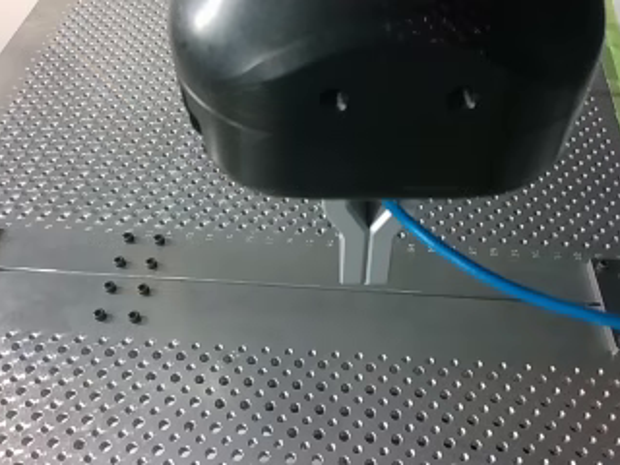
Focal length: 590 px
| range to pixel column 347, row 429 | 45.2 cm |
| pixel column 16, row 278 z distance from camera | 54.7 cm |
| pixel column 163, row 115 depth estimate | 70.9 cm |
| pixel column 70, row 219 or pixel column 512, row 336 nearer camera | pixel column 512, row 336 |
